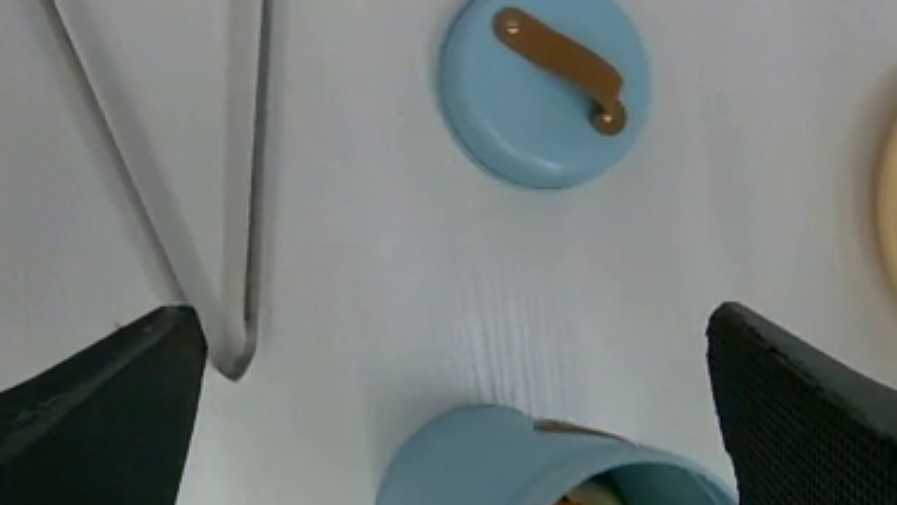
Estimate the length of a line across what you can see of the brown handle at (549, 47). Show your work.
Actual size ≈ 8.0 cm
Opposite edges: (506, 7), (626, 118)
Apparent size = sqrt((626 - 506)^2 + (118 - 7)^2) = 163 px
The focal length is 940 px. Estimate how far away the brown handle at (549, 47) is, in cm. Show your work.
Distance from the camera = focal length * actual size / apparent size = 940 * 8.0 / 163 = 46.1 cm
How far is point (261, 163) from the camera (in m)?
0.43
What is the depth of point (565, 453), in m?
0.32
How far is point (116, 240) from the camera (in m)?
0.41
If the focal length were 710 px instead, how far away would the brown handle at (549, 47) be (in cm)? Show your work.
Distance from the camera = focal length * actual size / apparent size = 710 * 8.0 / 163 = 34.8 cm
